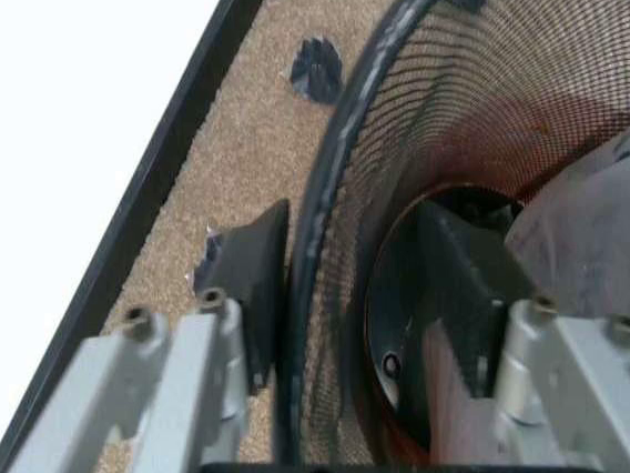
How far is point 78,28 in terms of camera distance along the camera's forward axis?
22.2cm

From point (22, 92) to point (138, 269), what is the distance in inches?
6.98

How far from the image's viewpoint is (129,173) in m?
0.32

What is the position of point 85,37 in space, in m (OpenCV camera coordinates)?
(-0.145, -0.095, 0.229)

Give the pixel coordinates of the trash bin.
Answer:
(417, 103)

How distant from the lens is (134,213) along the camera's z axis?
339 millimetres

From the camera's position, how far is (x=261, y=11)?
0.38m

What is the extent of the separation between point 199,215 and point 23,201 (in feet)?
0.48

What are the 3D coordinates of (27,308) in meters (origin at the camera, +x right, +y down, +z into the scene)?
(-0.219, 0.041, 0.279)

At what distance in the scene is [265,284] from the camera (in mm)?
99

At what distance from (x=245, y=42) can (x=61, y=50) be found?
190 mm

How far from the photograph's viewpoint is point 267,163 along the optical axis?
366 mm

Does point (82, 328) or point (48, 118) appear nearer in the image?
point (48, 118)

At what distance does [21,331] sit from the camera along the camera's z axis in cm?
28.5

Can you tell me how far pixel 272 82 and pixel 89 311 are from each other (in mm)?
239

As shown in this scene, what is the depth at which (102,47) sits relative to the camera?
9.53 inches

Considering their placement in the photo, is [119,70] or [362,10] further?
[362,10]
